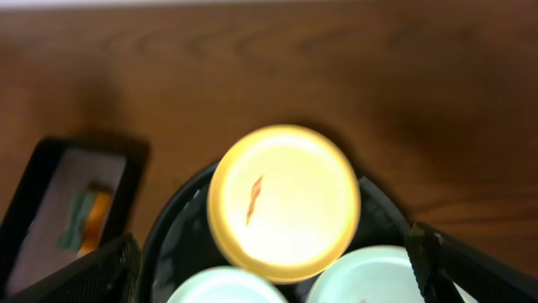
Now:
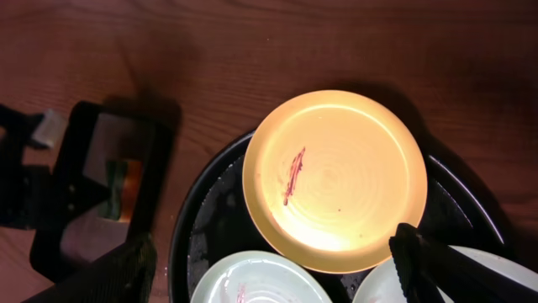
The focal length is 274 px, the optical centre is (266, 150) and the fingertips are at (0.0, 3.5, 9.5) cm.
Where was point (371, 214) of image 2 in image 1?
[318, 228]
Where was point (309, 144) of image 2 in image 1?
[267, 172]
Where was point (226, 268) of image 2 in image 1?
[193, 286]
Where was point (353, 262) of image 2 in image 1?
[306, 269]
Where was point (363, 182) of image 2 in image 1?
[311, 202]
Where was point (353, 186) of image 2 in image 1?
[303, 206]
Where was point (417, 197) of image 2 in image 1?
[352, 211]
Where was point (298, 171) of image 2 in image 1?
[258, 195]
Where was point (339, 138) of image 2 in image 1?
[291, 166]
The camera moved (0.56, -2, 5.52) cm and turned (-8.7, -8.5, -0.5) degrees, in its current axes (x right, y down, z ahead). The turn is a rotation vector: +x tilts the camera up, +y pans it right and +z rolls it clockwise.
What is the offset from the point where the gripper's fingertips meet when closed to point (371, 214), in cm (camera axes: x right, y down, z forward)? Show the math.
In image 1: (318, 228)
Lens distortion: small
With the camera's turn undone = (318, 228) rotated by (8.7, 8.5, 0.5) degrees = (359, 187)
Disparity in y = 187 - 214 = -27 px
Pixels from centre = 187 - 150 = 37 px
Depth = (focal length * move down - pixels from centre * move ahead) / disparity = (274 * (-2) - 37 * 5.52) / (-27) = (-548 - 204.24) / (-27) = -752.24 / (-27) = 27.9 cm
Right of the camera = (x - centre x) * depth / focal length = (371 - 266) * 27.9 / 274 = 10.7 cm
Down from the camera = (y - centre y) * depth / focal length = (214 - 150) * 27.9 / 274 = 6.5 cm
Offset = (right, down, depth) - fingertips = (10.7, 6.5, 27.9) - (0.0, 3.5, 9.5) = (10.7, 3.0, 18.4) cm
Would the fingertips close on that exact spot? no
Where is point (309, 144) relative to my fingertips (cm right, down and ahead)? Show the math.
In image 1: (267, 172)
Lens distortion: small
With the camera's turn undone = (267, 172) rotated by (8.7, 8.5, 0.5) degrees = (308, 130)
Disparity in y = 130 - 144 = -14 px
Pixels from centre = 130 - 150 = -20 px
Depth = (focal length * move down - pixels from centre * move ahead) / disparity = (274 * (-2) - (-20) * 5.52) / (-14) = (-548 - (-110.4)) / (-14) = -437.6 / (-14) = 31.3 cm
Right of the camera = (x - centre x) * depth / focal length = (309 - 266) * 31.3 / 274 = 4.9 cm
Down from the camera = (y - centre y) * depth / focal length = (144 - 150) * 31.3 / 274 = -0.7 cm
Offset = (right, down, depth) - fingertips = (4.9, -0.7, 31.3) - (0.0, 3.5, 9.5) = (4.9, -4.2, 21.8) cm
Would the fingertips close on that exact spot? no
